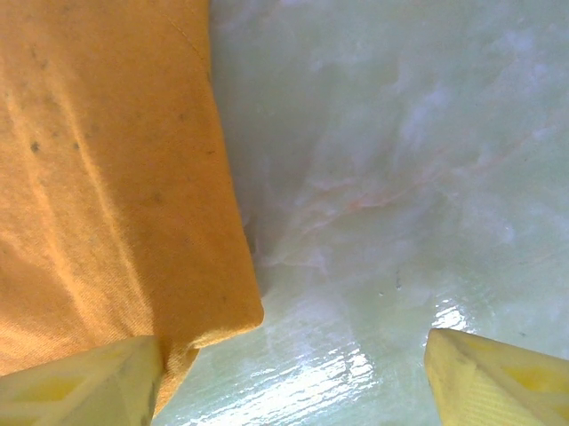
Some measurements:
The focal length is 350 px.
> Can you tell how far the surface at (178, 369) is from the camera, in millimetres? Number only.
108
> Tell me the distance between the camera and the surface at (164, 221). (Unit: millimetres) Number only.
109
> What is the Euclidean distance between the surface at (531, 19) and the surface at (525, 165), in millimetres? Number only.
44
> Find the distance between the surface at (316, 172) and the camera. (Unit: millimetres) Number only.
115
